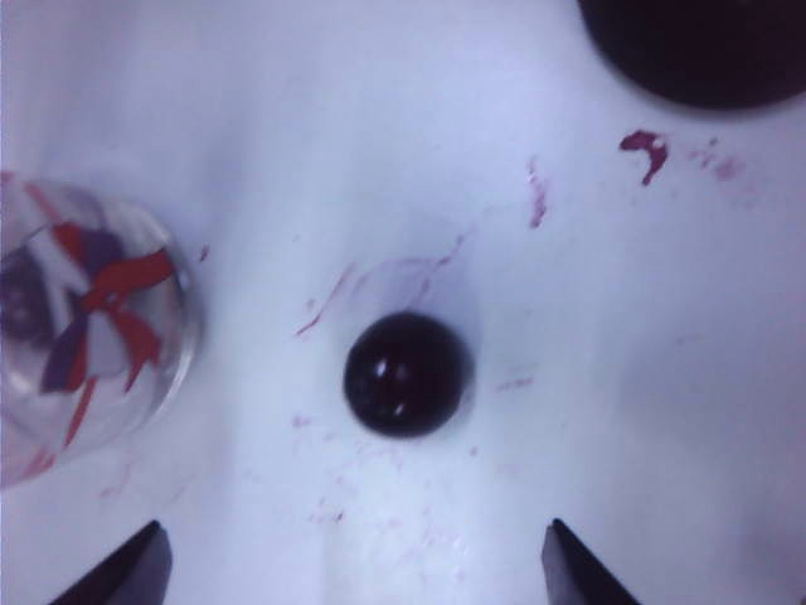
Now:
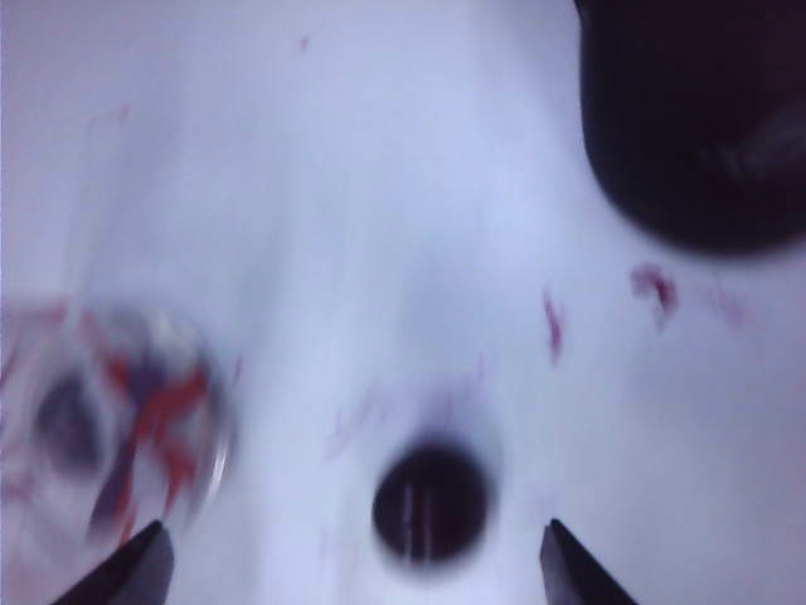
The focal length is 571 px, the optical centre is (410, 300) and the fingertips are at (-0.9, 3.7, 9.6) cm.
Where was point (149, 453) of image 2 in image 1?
[105, 330]
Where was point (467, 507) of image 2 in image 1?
[444, 376]
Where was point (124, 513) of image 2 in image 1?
[77, 391]
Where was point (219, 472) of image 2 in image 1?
[186, 364]
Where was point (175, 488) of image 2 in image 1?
[137, 371]
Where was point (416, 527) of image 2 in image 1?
[390, 396]
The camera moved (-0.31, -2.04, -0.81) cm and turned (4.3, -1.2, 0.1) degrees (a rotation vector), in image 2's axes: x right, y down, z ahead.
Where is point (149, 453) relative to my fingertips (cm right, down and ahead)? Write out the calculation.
Match in image 1: (105, 330)
Lens distortion: small
With the camera's turn undone = (105, 330) rotated by (-4.3, 1.2, -0.1) degrees = (118, 373)
Shift in y = 373 - 453 = -80 px
Pixels from centre = 373 - 300 = 73 px
Depth = (focal length * move down - pixels from centre * move ahead) / shift = (571 * (-2.04) - 73 * (-0.81)) / (-80) = (-1164.84 - (-59.13)) / (-80) = -1105.71 / (-80) = 13.8 cm
Right of the camera = (x - centre x) * depth / focal length = (149 - 410) * 13.8 / 571 = -6.3 cm
Down from the camera = (y - centre y) * depth / focal length = (453 - 300) * 13.8 / 571 = 3.7 cm
Offset = (right, down, depth) - fingertips = (-6.3, 3.7, 13.8) - (-0.9, 3.7, 9.6) = (-5.4, 0.0, 4.2) cm
Between the fingers? no
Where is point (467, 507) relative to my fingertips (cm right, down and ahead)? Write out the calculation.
Match in image 1: (444, 376)
Lens distortion: small
With the camera's turn undone = (444, 376) rotated by (-4.3, 1.2, -0.1) degrees = (457, 420)
Shift in y = 420 - 507 = -87 px
Pixels from centre = 420 - 300 = 120 px
Depth = (focal length * move down - pixels from centre * move ahead) / shift = (571 * (-2.04) - 120 * (-0.81)) / (-87) = (-1164.84 - (-97.2)) / (-87) = -1067.64 / (-87) = 12.3 cm
Right of the camera = (x - centre x) * depth / focal length = (467 - 410) * 12.3 / 571 = 1.2 cm
Down from the camera = (y - centre y) * depth / focal length = (507 - 300) * 12.3 / 571 = 4.5 cm
Offset = (right, down, depth) - fingertips = (1.2, 4.5, 12.3) - (-0.9, 3.7, 9.6) = (2.1, 0.8, 2.7) cm
Between the fingers? no
